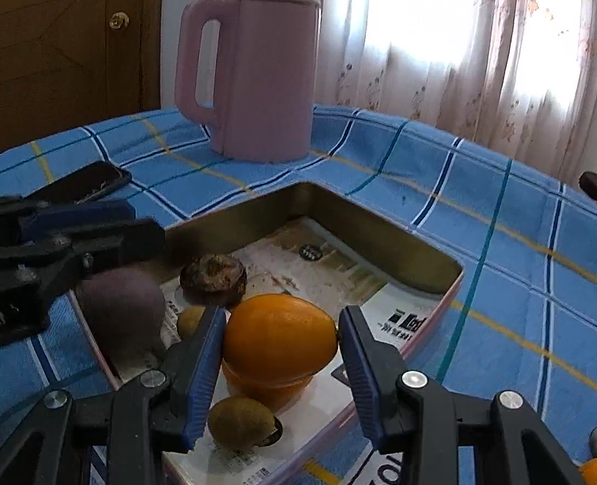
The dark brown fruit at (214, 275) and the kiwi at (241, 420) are 9.6 centimetres apart.
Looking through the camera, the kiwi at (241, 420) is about 12.8 centimetres away.
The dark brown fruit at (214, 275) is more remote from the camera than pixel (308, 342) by 9.7 centimetres.
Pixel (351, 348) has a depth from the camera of 9.9 centimetres.
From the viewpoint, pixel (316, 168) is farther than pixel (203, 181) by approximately 6.4 centimetres.
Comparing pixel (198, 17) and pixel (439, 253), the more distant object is pixel (198, 17).
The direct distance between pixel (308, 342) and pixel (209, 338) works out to 3.1 centimetres.
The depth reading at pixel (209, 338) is 9.7 centimetres.
